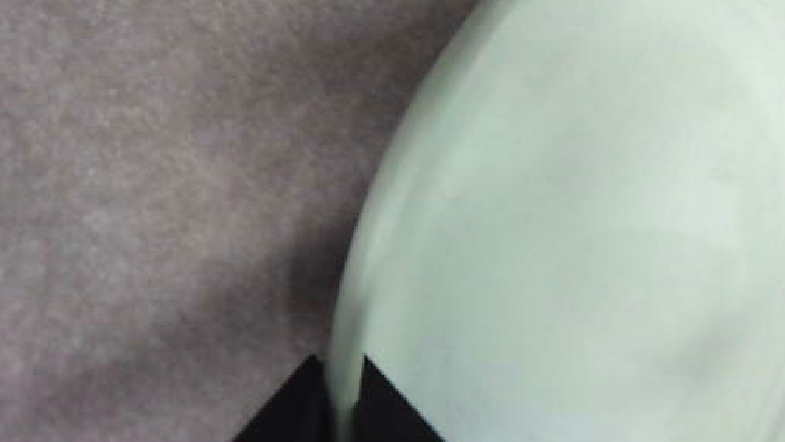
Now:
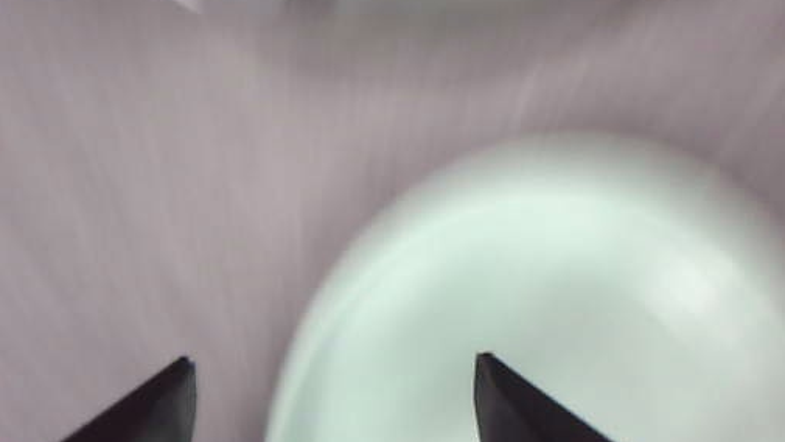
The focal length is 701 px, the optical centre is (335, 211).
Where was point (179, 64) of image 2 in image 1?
out of view
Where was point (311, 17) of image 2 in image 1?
out of view
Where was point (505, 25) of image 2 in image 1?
out of view
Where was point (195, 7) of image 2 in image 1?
out of view
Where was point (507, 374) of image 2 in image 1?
on the gripper
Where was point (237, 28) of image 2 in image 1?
out of view
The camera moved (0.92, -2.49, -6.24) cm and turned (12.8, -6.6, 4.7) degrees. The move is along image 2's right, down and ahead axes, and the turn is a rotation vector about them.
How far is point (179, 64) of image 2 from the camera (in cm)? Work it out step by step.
Same point in image 1: out of view, so can't triangulate
Depth by eye ≈ 22.4 cm
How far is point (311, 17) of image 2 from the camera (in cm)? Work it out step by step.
Same point in image 1: out of view, so can't triangulate
Depth by eye ≈ 23.0 cm
